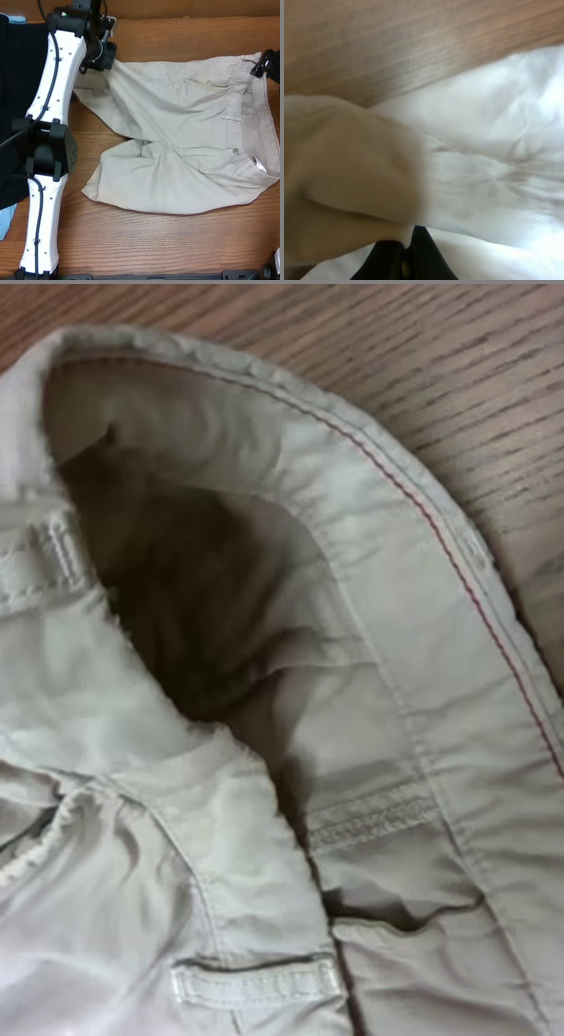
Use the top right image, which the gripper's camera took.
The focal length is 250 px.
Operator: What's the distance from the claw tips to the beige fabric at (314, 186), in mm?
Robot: 93 millimetres
